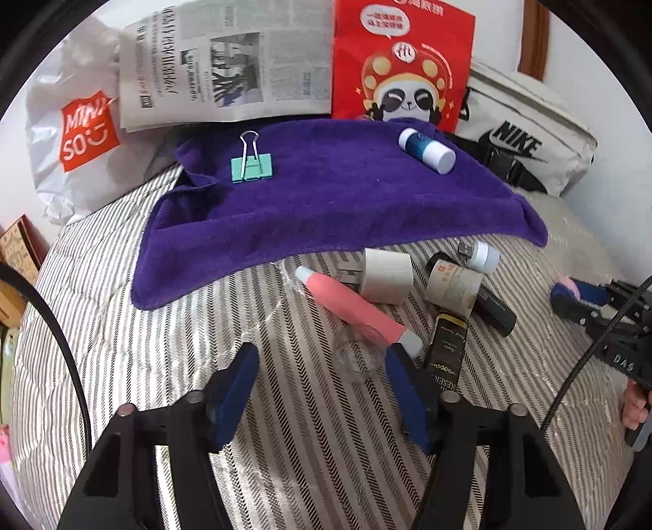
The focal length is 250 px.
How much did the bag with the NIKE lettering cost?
The photo doesn't show what the bag cost, so I can't tell.
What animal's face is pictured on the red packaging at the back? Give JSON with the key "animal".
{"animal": "panda"}
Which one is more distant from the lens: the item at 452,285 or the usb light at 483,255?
the usb light
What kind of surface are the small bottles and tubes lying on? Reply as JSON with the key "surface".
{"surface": "fabric"}
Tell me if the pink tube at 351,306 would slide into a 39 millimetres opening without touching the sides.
yep
